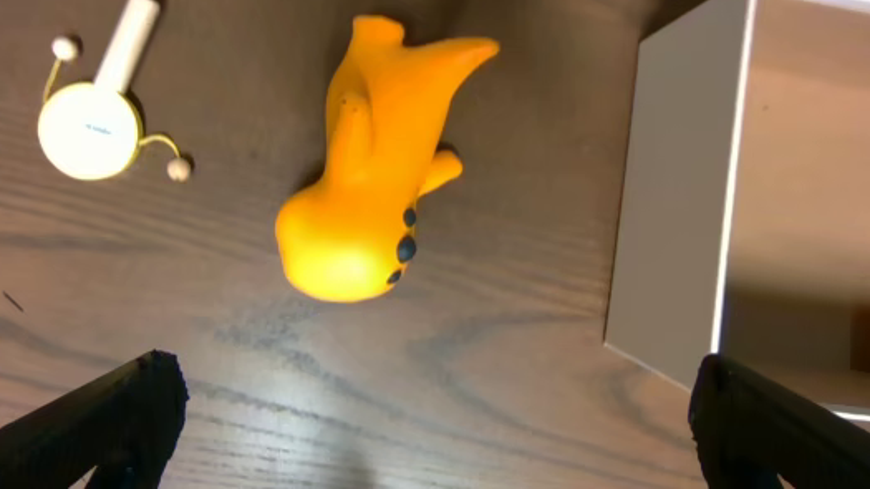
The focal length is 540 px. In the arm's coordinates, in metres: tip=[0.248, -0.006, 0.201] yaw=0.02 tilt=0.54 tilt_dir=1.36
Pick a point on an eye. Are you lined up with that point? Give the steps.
Eye: pixel (405, 247)
Spot straight below the gripper: (381, 284)
Error right in the image ≈ 0.011 m
Error up in the image ≈ 0.018 m
Image right, in the arm's axes = (cos(yaw), sin(yaw)) = (cos(0.02), sin(0.02)) = (1.000, 0.020)
Image up, in the arm's axes = (-sin(yaw), cos(yaw)) = (-0.020, 1.000)
Move = error right × image right + error up × image up = 0.011 × (1.000, 0.020) + 0.018 × (-0.020, 1.000) = (0.011, 0.018) m
Goal = tip + move = (0.248, -0.006) + (0.011, 0.018) = (0.259, 0.012) m
Distance to move = √(0.011² + 0.018²) = 0.021 m
Lined up (within 0.02 m)? 0.021 ≥ 0.02, so no
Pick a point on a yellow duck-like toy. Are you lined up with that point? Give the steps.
Yellow duck-like toy: pixel (347, 221)
Spot straight below the gripper: (381, 284)
Error right in the image ≈ -0.016 m
Error up in the image ≈ 0.029 m
Image right, in the arm's axes = (cos(yaw), sin(yaw)) = (cos(0.02), sin(0.02)) = (1.000, 0.020)
Image up, in the arm's axes = (-sin(yaw), cos(yaw)) = (-0.020, 1.000)
Move = error right × image right + error up × image up = -0.016 × (1.000, 0.020) + 0.029 × (-0.020, 1.000) = (-0.017, 0.029) m
Goal = tip + move = (0.248, -0.006) + (-0.017, 0.029) = (0.231, 0.023) m
Distance to move = √((-0.017)² + 0.029²) = 0.034 m
Lined up (within 0.02 m)? 0.034 ≥ 0.02, so no
